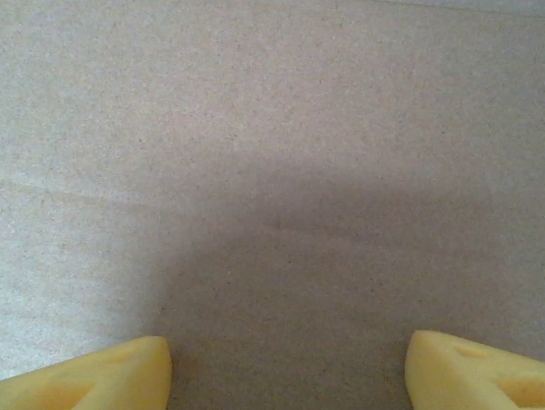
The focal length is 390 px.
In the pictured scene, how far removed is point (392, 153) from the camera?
0.102 m

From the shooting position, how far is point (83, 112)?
0.375ft

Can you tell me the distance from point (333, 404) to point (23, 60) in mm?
133

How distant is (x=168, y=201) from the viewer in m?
0.106

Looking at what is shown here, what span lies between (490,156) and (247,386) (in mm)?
85

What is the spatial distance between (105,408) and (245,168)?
64 millimetres

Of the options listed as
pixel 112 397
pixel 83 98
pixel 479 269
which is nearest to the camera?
pixel 112 397

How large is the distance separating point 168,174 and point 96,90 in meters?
0.035

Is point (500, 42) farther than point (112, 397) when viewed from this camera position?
Yes

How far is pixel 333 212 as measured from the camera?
0.100m

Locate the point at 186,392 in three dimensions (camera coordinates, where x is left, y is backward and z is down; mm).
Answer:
(21, -96, 47)

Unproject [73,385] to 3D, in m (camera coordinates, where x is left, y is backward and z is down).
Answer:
(0.036, -0.070, 0.033)

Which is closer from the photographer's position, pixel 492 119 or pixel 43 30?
pixel 492 119

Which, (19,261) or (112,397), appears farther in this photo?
(19,261)

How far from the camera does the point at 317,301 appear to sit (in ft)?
0.317

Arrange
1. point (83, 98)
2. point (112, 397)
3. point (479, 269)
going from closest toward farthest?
point (112, 397) < point (479, 269) < point (83, 98)

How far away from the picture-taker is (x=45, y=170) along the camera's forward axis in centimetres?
11.2

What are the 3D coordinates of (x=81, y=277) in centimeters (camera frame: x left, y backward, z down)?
(5.2, -10.5, 2.0)

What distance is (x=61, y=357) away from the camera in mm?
101

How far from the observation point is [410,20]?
0.356ft

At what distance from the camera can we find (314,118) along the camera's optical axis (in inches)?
4.17

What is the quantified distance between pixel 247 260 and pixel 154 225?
0.089 feet

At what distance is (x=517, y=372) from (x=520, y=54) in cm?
8.2
